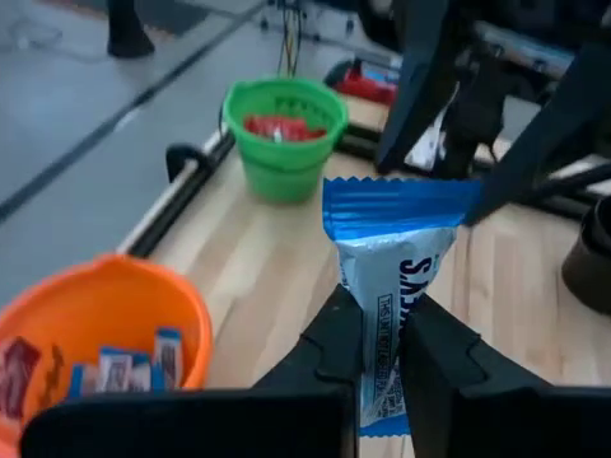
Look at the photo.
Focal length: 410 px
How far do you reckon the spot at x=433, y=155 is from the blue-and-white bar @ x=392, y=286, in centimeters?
67.5 cm.

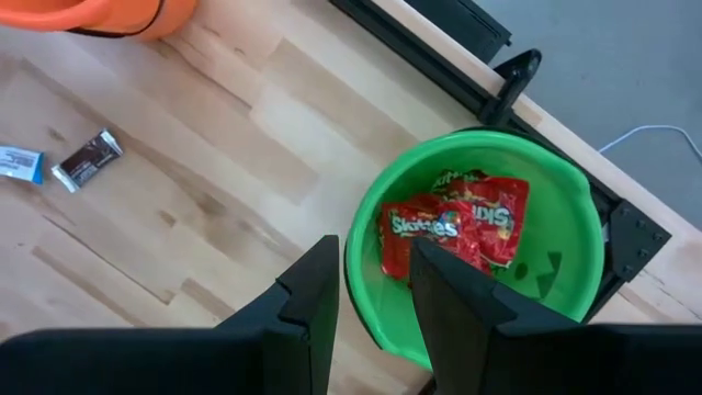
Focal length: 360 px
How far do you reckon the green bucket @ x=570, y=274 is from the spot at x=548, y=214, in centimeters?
4.5 cm.

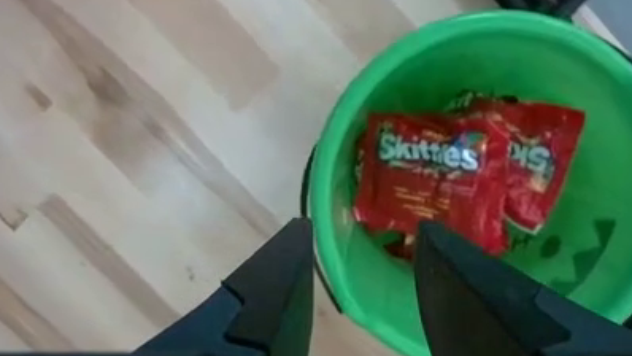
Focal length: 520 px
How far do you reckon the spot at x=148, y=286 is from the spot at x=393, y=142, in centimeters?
21.8 cm.

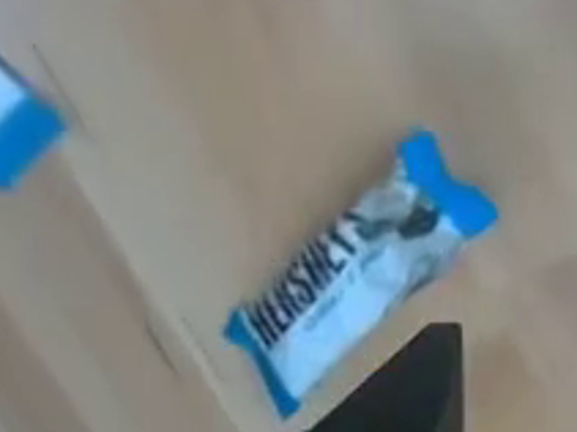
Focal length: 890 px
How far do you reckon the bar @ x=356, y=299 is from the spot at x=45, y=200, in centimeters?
10.0 cm.

